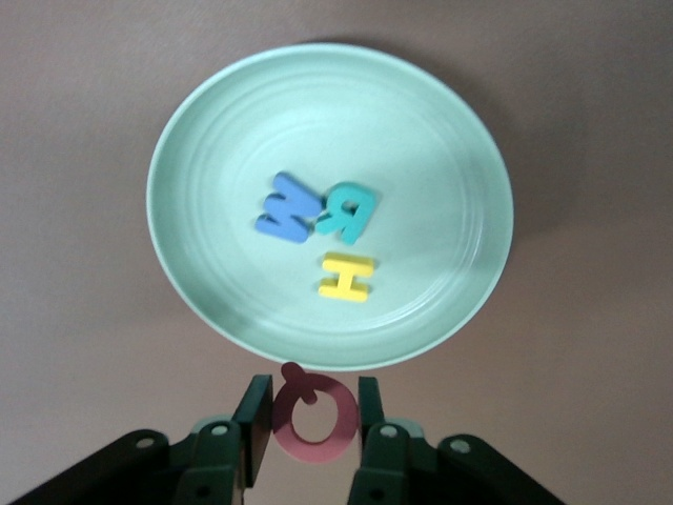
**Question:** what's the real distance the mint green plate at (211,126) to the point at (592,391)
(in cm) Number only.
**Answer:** 32.9

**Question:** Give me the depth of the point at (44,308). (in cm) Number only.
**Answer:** 30.6

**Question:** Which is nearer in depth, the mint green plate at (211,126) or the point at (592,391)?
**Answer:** mint green plate at (211,126)

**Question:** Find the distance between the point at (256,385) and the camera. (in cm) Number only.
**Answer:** 14.9

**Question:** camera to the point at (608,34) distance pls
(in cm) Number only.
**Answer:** 18.7

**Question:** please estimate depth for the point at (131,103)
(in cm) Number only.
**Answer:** 22.0

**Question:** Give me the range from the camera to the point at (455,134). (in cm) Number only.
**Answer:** 20.1

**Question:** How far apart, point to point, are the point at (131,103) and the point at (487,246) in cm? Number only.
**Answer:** 21.0

